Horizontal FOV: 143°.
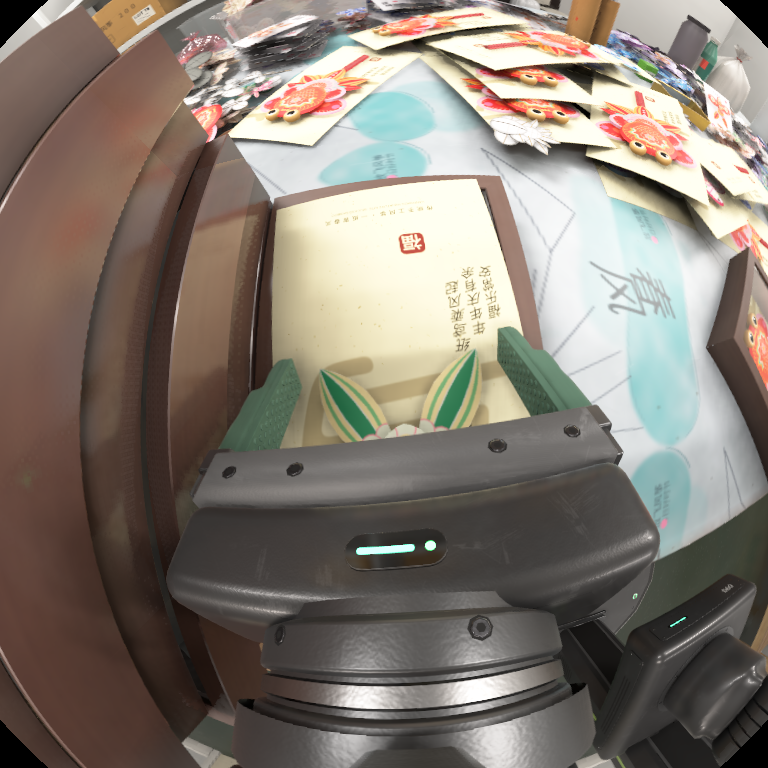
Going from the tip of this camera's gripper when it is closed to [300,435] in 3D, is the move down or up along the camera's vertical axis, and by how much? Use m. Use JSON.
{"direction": "down", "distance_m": 0.044}

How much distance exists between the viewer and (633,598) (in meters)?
0.522

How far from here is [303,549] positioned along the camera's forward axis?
53mm

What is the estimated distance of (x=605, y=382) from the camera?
0.650 ft

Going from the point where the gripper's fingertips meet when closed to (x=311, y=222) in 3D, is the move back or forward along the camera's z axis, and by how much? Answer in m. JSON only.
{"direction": "forward", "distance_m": 0.033}

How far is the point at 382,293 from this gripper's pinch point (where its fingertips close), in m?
0.046

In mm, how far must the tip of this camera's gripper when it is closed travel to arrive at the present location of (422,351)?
20

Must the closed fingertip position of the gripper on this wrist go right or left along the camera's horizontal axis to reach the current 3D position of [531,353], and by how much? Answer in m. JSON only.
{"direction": "right", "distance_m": 0.058}

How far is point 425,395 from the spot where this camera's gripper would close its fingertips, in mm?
27

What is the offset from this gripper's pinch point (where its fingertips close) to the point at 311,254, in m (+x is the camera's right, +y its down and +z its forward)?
(-0.055, -0.074, 0.029)

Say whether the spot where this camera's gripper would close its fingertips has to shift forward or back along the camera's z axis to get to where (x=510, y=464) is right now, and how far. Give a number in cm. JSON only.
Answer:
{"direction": "back", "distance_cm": 10.0}

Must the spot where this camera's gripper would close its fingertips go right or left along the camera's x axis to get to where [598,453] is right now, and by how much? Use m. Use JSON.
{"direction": "right", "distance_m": 0.044}

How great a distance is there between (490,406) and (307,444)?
10.7cm

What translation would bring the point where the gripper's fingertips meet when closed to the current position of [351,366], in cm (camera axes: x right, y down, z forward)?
(-2.5, 0.4, 1.4)

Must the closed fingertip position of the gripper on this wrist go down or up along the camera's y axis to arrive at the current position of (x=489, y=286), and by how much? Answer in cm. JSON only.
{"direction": "up", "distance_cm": 4.6}

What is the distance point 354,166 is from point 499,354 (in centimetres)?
24.0

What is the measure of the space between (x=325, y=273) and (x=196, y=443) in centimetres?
13.0

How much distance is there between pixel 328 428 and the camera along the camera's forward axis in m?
0.174

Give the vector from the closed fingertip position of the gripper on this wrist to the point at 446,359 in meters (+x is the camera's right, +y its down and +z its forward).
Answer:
(0.029, 0.000, 0.009)

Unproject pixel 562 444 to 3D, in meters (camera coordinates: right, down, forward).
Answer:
(0.043, 0.015, 0.065)
